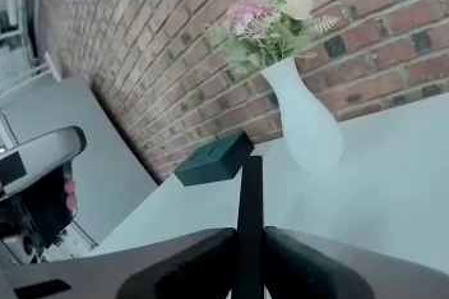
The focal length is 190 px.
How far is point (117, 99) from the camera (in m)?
0.992
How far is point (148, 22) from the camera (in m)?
0.603
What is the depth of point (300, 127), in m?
0.317
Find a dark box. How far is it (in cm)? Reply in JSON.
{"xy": [214, 161], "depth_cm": 50.0}
